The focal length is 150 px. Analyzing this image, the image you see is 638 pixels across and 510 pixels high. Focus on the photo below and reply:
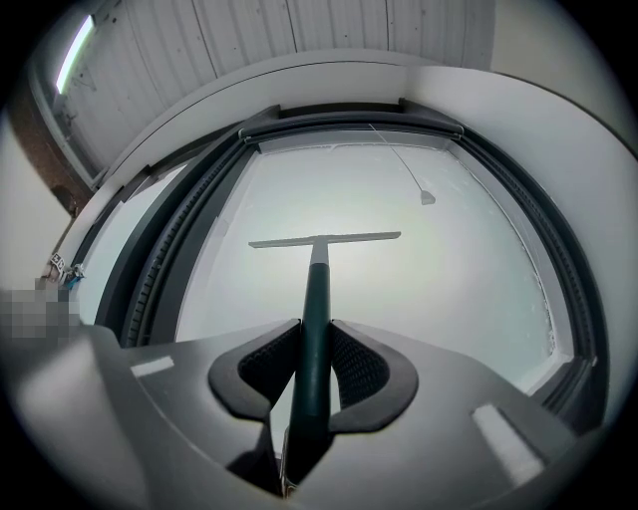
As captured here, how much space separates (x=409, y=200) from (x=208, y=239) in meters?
0.440

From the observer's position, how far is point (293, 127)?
1.340 feet

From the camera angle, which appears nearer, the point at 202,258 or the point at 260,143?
the point at 202,258

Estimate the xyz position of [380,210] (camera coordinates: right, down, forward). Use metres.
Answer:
(0.118, -0.078, 0.281)

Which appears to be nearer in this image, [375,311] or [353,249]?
[375,311]

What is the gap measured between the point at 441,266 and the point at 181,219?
1.510ft

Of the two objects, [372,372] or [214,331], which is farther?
[214,331]

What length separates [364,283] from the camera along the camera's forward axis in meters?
0.207

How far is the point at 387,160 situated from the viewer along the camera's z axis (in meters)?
0.387

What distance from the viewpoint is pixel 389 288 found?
19.9cm

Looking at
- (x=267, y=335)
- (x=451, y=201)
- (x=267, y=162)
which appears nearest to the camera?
(x=267, y=335)

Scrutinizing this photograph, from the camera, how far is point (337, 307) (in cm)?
19.3

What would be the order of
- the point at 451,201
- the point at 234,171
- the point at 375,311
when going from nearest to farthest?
the point at 375,311
the point at 451,201
the point at 234,171

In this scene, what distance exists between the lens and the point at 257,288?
0.718ft

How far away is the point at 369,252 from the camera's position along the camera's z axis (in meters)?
0.233

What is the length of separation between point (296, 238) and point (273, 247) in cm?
4.3

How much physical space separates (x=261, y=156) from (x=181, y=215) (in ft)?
1.272

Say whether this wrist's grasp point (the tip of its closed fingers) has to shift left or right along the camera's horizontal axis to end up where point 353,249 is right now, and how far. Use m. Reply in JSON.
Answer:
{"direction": "right", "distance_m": 0.060}

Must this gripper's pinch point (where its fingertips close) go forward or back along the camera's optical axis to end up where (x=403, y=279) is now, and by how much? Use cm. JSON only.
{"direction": "forward", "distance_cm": 9.6}

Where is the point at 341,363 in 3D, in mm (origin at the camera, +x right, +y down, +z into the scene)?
(14, 73, 84)

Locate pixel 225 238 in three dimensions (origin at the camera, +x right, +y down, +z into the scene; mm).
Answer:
(-194, -24, 281)

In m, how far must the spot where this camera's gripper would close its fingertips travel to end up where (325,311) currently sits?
0.013

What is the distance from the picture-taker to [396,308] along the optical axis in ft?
0.599

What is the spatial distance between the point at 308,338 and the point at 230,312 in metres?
0.168

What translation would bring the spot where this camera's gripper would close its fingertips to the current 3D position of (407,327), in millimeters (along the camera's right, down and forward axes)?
(119, 46, 61)

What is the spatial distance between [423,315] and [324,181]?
0.336m

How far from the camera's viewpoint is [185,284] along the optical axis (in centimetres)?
22.1
